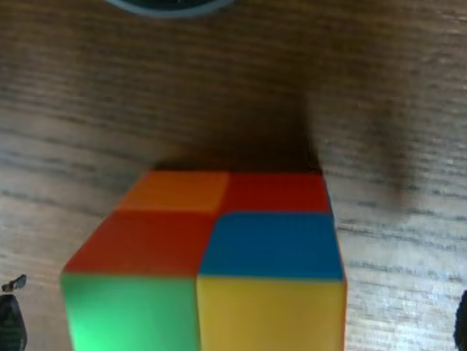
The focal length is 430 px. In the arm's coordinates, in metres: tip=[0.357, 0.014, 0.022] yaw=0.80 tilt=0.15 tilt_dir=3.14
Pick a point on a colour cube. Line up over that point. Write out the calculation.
Colour cube: at (204, 282)
Where the gripper would land: (228, 319)
Error right in the picture ≈ -0.002 m
Error up in the picture ≈ 0.021 m
Picture right, in the arm's axes = (cos(yaw), sin(yaw)) = (cos(0.80), sin(0.80)) = (0.697, 0.717)
Picture up, in the arm's axes = (-sin(yaw), cos(yaw)) = (-0.717, 0.697)
Move = error right · picture right + error up · picture up = -0.002 · (0.697, 0.717) + 0.021 · (-0.717, 0.697) = (-0.016, 0.013) m
Goal = tip + move = (0.357, 0.014) + (-0.016, 0.013) = (0.341, 0.027) m
Length of the move = √((-0.016)² + 0.013²) = 0.021 m
Lined up before moving (within 0.02 m)? 0.021 ≥ 0.02, so no
